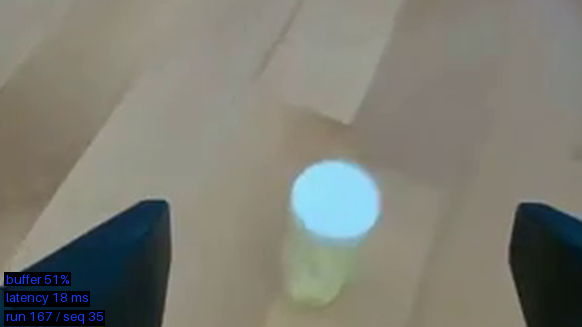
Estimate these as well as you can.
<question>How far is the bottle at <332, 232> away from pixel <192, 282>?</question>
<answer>7.3 centimeters.</answer>
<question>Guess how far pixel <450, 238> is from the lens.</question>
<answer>27.9 centimeters.</answer>
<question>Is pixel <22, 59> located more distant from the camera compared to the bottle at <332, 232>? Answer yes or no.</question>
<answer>Yes.</answer>
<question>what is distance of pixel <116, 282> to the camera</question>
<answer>8.3 centimeters.</answer>
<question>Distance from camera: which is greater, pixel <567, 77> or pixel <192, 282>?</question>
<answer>Pixel <567, 77>.</answer>
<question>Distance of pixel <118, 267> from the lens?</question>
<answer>8.3 centimeters.</answer>
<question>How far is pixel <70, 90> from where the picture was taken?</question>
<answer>29.6 centimeters.</answer>
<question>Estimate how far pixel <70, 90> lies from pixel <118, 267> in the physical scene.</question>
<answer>22.9 centimeters.</answer>
